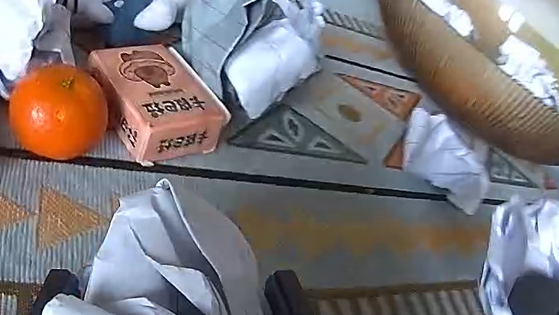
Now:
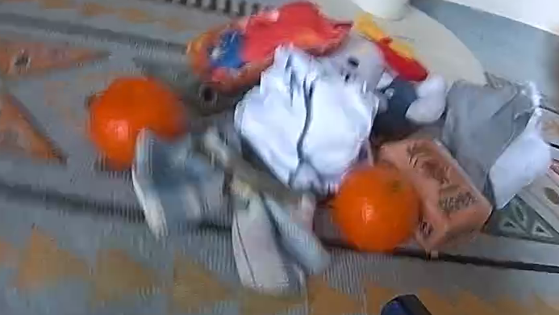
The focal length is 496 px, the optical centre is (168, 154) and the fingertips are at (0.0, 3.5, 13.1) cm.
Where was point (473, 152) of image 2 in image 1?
[204, 54]
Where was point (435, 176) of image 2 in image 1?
[150, 80]
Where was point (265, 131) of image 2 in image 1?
out of view
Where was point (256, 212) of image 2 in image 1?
out of view
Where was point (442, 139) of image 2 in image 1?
[179, 46]
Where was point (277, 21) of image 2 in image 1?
out of view
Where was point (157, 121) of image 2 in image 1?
out of view
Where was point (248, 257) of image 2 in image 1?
out of view
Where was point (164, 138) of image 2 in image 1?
out of view
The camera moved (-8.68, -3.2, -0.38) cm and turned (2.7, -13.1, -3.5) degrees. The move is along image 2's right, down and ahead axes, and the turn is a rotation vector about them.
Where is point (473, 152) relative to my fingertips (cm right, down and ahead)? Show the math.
Same point in image 1: (204, 54)
Lens distortion: too large to triangulate
Estimated depth ~ 22.3 cm
Right of the camera ~ 15.9 cm
Down from the camera ~ -0.1 cm
From the fingertips = (right, down, depth) - fingertips = (15.9, -0.1, 22.3) - (0.0, 3.5, 13.1) = (15.9, -3.6, 9.2) cm
Is that point where the fingertips would close? no
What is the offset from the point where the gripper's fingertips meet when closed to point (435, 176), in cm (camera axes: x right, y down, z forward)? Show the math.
Same point in image 1: (150, 80)
Lens distortion: too large to triangulate
Estimated depth ~ 21.7 cm
Right of the camera ~ 13.0 cm
Down from the camera ~ 1.1 cm
From the fingertips = (right, down, depth) - fingertips = (13.0, 1.1, 21.7) - (0.0, 3.5, 13.1) = (13.0, -2.4, 8.6) cm
Is that point where the fingertips would close? no
